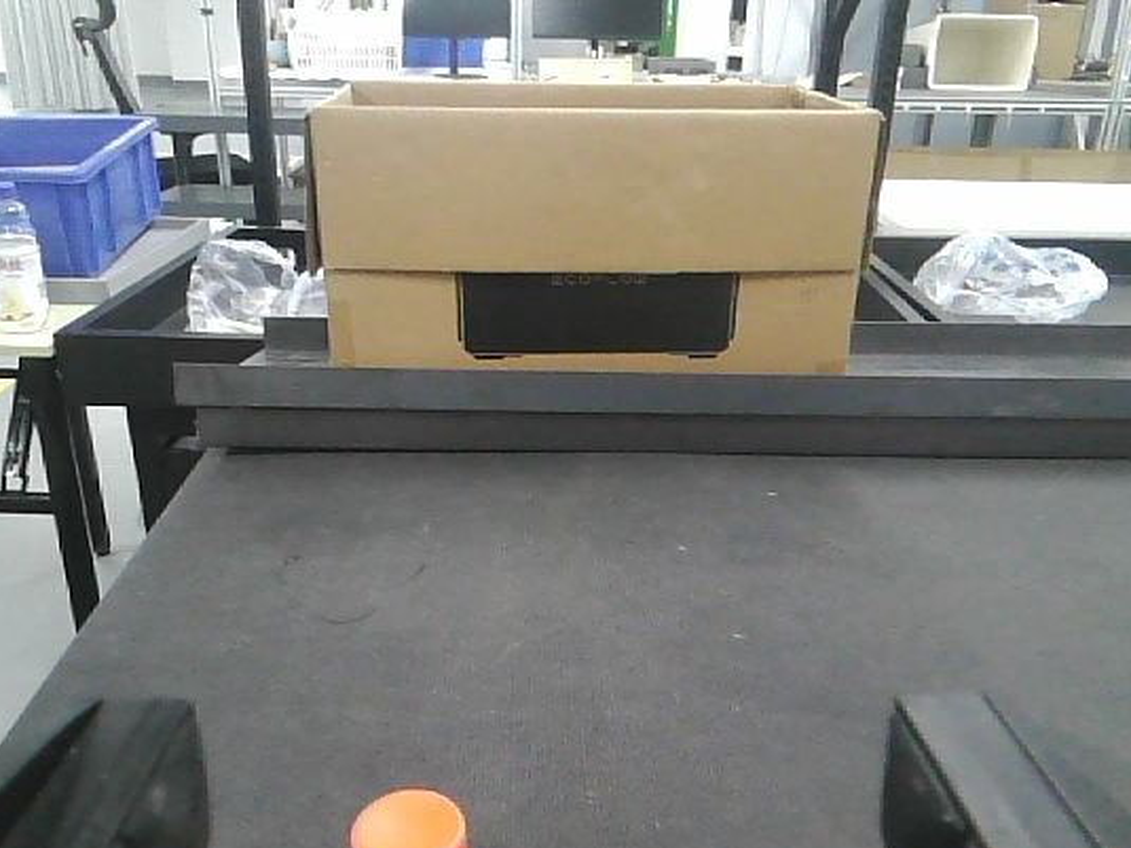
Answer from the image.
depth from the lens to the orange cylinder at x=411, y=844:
40.8 cm
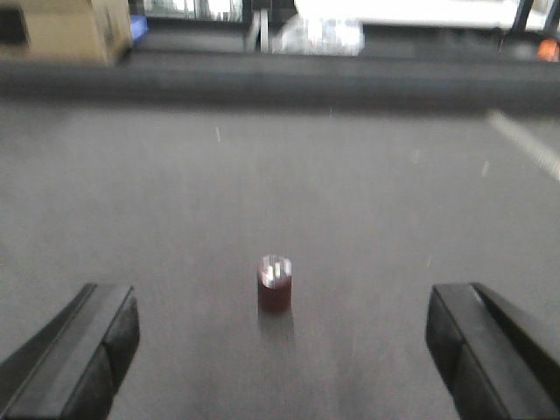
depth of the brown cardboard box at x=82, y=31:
74.8 cm
